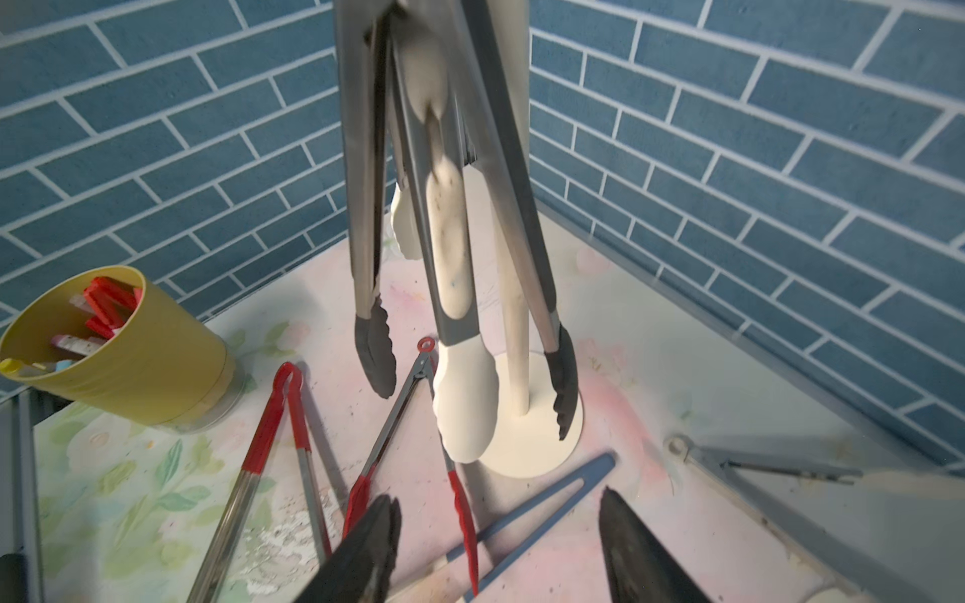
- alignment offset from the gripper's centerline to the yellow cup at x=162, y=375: 32.4 centimeters left and 11.3 centimeters down
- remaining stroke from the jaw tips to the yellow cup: 20.8 centimeters
